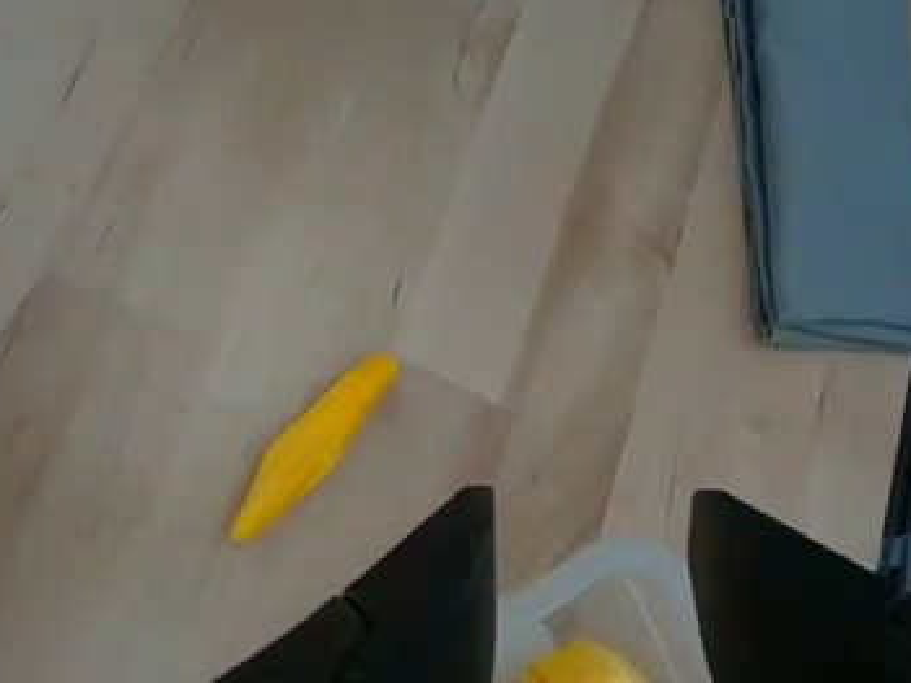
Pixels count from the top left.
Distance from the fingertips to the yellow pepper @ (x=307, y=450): 13.6 cm.
